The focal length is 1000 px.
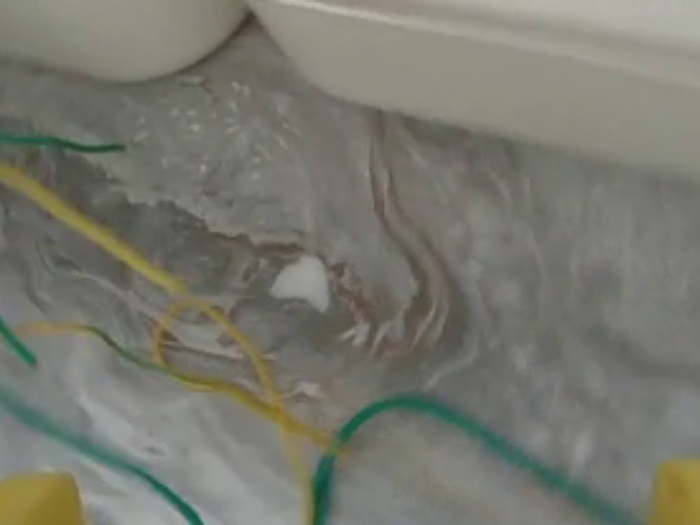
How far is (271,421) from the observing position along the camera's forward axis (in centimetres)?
32.1

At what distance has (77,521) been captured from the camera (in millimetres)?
98

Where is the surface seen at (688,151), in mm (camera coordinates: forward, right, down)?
(286, 98, -32)

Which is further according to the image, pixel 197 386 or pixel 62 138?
pixel 62 138

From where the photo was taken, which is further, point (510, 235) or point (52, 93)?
point (52, 93)

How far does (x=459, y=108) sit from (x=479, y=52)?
1.70 inches

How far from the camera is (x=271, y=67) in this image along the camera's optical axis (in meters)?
0.381

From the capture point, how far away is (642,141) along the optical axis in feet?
0.950

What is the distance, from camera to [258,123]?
1.216 ft

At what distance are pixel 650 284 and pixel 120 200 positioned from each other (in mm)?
192

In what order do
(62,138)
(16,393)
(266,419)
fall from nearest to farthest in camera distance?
(266,419) → (16,393) → (62,138)

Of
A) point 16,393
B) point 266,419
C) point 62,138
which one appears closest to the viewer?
point 266,419

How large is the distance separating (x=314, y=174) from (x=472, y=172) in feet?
0.186

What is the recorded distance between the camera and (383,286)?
0.330m

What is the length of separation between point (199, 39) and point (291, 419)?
146 millimetres

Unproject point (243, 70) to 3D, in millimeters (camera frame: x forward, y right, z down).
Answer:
(383, -42, -75)

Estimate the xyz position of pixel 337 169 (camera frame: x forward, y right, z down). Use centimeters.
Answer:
(35.3, -0.5, -3.4)

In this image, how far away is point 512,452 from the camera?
0.297m

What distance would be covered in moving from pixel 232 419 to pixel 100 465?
46 millimetres

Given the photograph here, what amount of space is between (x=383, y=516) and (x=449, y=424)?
0.107 ft

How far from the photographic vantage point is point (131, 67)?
371 mm

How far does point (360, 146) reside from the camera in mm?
354
